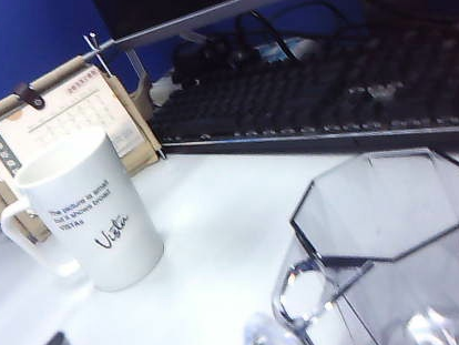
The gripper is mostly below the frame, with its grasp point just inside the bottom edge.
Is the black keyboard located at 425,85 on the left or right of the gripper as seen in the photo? right
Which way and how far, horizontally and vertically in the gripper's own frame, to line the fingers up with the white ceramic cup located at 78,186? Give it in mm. left: 92 mm / down: 149 mm
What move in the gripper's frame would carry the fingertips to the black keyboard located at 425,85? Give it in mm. right: 183 mm / down: 96 mm / forward: 317 mm
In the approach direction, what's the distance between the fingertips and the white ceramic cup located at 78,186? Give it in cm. 24 cm
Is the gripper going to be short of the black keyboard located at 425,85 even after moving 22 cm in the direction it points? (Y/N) Y
